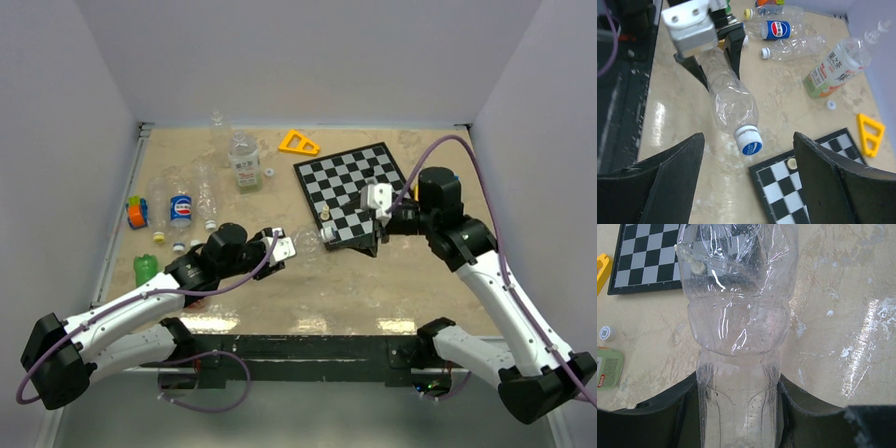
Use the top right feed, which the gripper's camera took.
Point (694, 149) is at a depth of 12.2 cm.
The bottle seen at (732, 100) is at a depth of 24.4 cm.
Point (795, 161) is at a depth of 41.7 cm.
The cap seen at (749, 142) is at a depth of 21.0 cm.
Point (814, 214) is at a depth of 10.2 cm.
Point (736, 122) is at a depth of 23.3 cm.
